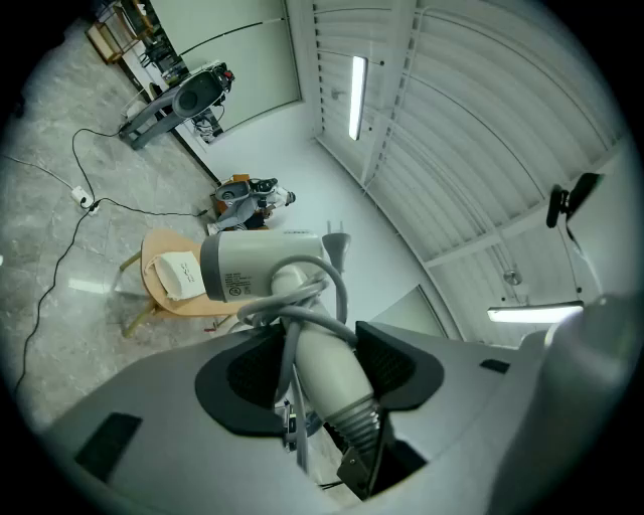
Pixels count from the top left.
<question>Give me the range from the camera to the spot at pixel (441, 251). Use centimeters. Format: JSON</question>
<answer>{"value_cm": 194.0}</answer>
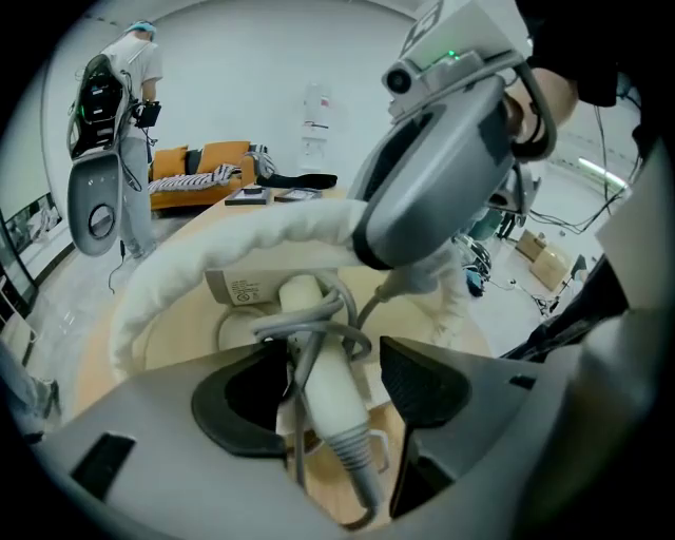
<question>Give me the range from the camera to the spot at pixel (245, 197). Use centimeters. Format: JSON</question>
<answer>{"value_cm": 37.2}</answer>
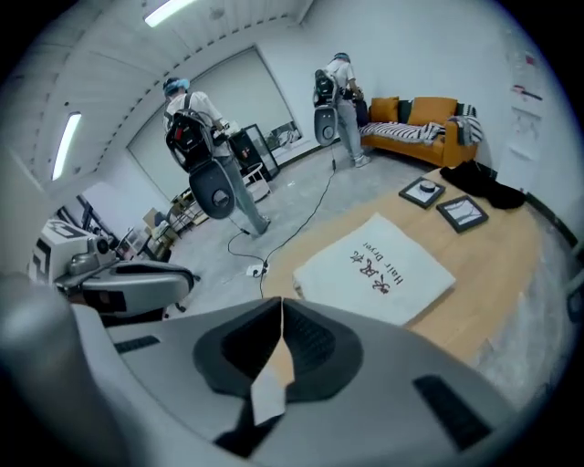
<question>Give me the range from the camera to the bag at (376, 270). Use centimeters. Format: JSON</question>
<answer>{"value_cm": 25.1}</answer>
